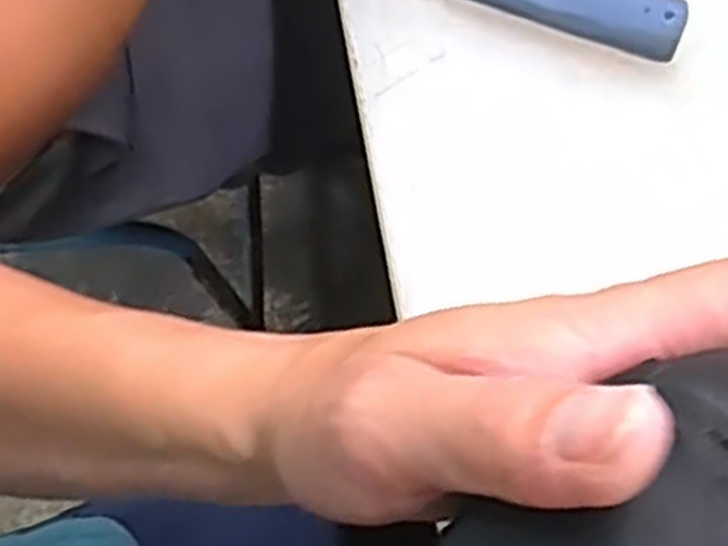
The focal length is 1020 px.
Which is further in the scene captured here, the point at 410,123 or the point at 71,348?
the point at 410,123

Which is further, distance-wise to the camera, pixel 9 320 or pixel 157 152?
pixel 157 152

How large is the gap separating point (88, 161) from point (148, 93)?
0.059m

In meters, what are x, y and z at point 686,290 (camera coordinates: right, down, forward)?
(0.070, 0.004, 0.217)

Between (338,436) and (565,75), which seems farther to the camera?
(565,75)

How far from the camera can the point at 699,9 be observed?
49.4 centimetres

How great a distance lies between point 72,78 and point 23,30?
2.9 centimetres

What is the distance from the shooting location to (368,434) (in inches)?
8.25

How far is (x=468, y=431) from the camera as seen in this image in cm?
18.6

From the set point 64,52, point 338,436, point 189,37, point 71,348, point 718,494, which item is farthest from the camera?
point 189,37

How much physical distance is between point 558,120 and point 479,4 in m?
0.069

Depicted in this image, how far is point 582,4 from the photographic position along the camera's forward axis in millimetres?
478

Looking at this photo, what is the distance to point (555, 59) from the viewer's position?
487mm

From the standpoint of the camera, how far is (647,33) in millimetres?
475

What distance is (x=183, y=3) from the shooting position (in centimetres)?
63.7

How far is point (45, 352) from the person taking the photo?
0.311 meters

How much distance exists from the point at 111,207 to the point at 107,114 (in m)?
0.078

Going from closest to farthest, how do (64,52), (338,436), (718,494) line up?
(718,494)
(338,436)
(64,52)

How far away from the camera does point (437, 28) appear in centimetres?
49.7

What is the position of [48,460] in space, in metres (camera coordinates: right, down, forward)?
(-0.098, 0.059, 0.324)

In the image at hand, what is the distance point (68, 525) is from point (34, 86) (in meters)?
0.242

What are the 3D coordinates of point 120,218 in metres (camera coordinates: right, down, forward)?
(-0.164, -0.037, 0.707)

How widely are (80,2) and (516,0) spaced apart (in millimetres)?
199
